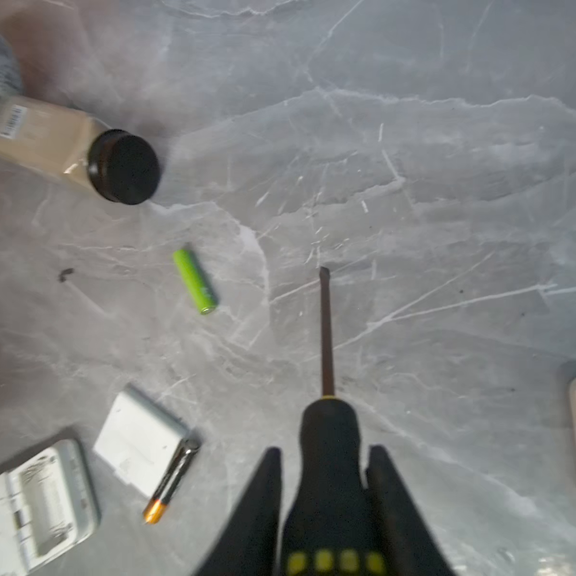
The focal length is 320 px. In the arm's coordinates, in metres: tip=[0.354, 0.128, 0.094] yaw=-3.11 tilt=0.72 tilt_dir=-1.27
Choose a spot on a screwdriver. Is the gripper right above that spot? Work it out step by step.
Screwdriver: pixel (330, 541)
Where the gripper would land: (320, 463)
Offset right in the image ≈ 0.010 m
Offset up in the image ≈ -0.004 m
Image right, in the arm's axes = (cos(yaw), sin(yaw)) = (cos(-3.11), sin(-3.11)) = (-1.000, -0.032)
Image up, in the arm's axes = (-sin(yaw), cos(yaw)) = (0.032, -1.000)
Move = offset right × image right + offset up × image up = 0.010 × (-1.000, -0.032) + (-0.004) × (0.032, -1.000) = (-0.010, 0.004) m
New position = tip + move = (0.354, 0.128) + (-0.010, 0.004) = (0.344, 0.132) m
Distance to move = √((-0.010)² + 0.004²) = 0.011 m
Lined up (within 0.02 m)? 0.011 < 0.02, so yes
